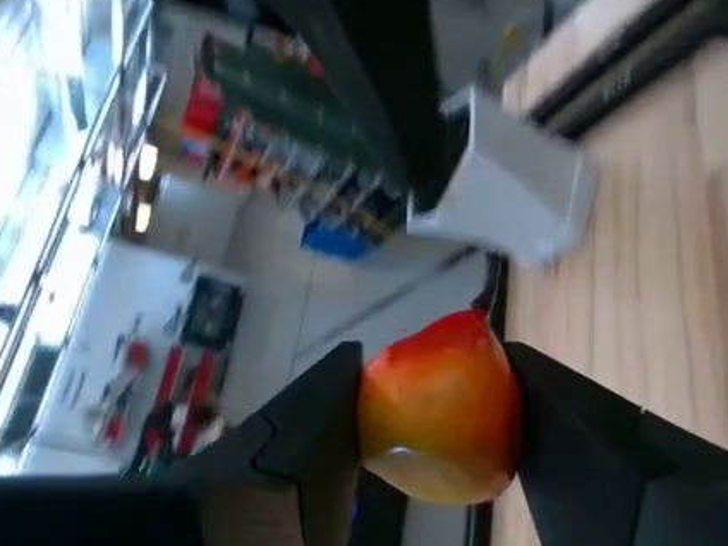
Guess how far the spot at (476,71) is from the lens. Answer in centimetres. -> 306.0
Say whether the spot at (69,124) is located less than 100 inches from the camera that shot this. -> Nope.
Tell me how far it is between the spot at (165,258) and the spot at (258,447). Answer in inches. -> 210.5
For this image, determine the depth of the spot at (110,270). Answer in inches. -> 193.9
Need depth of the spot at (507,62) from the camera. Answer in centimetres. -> 274.4
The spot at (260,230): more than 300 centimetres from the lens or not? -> Yep.
